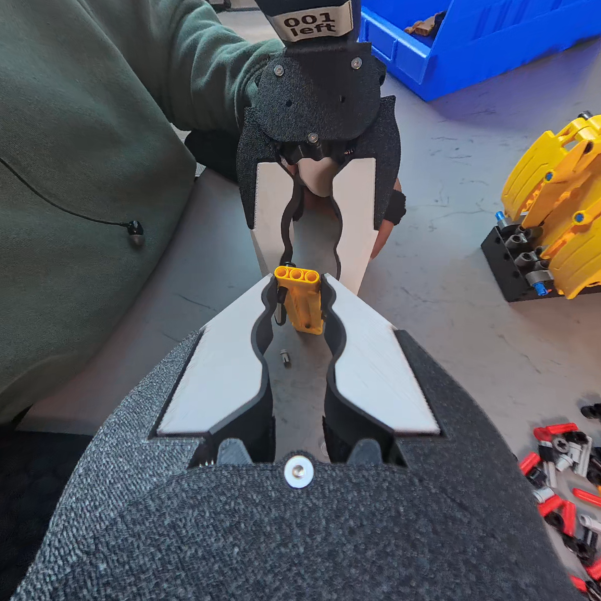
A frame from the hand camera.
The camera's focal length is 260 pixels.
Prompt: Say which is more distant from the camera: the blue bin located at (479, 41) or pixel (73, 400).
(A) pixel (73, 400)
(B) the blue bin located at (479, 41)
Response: (B) the blue bin located at (479, 41)

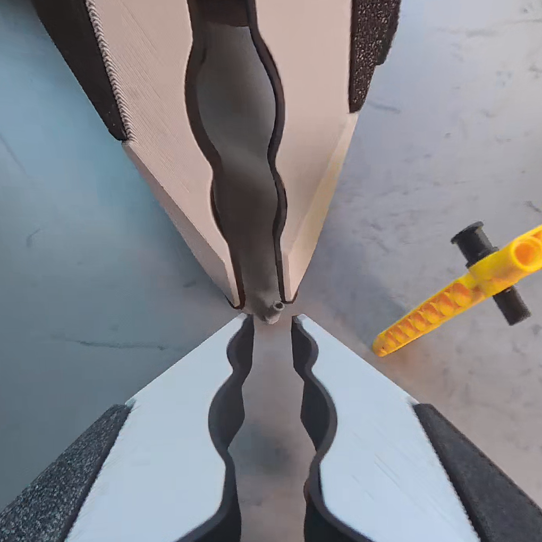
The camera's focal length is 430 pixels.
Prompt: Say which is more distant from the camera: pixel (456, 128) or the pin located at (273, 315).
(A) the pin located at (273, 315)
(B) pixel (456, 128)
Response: (B) pixel (456, 128)

